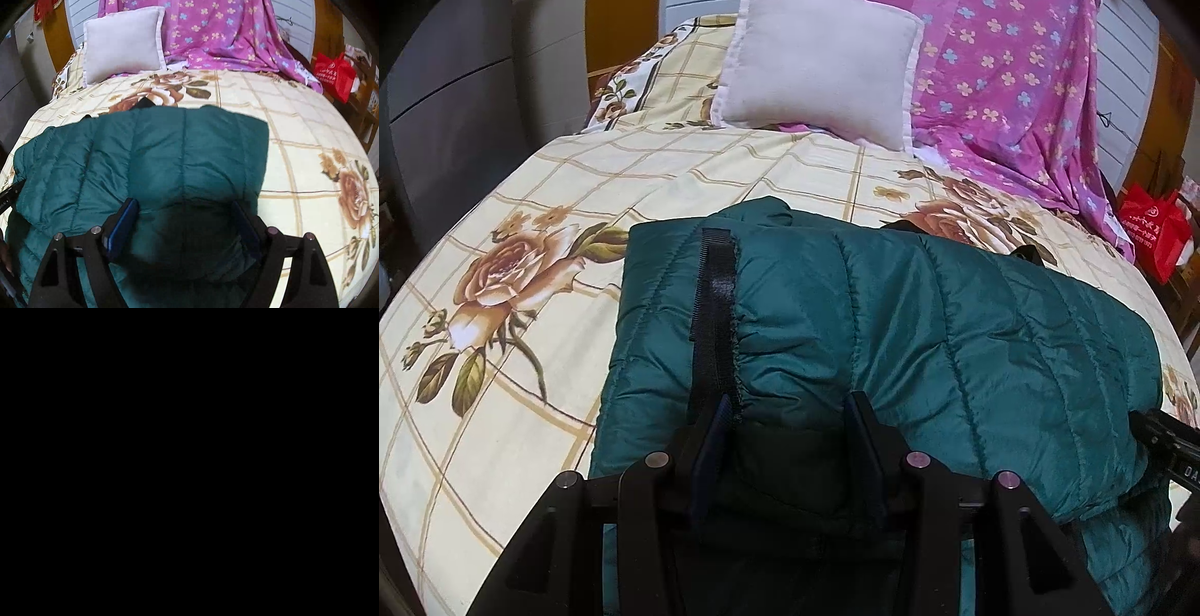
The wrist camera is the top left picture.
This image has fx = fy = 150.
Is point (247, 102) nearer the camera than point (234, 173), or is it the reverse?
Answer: point (234, 173)
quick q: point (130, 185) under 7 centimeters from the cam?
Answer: no
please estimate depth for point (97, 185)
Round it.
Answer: 11 centimeters
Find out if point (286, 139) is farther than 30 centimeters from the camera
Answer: no
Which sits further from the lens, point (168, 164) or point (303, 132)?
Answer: point (303, 132)
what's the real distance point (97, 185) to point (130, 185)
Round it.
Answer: 3 centimeters
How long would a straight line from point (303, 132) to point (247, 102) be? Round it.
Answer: 14 centimeters
